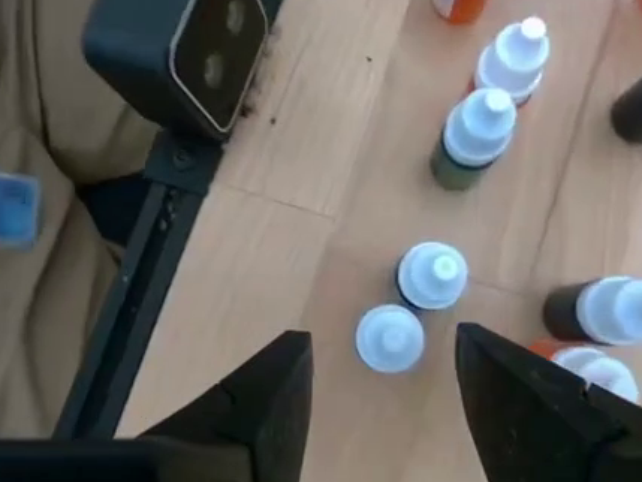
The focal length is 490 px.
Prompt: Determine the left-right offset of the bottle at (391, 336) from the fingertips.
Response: 0.1 in right

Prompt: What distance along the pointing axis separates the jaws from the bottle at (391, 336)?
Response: 0.4 in

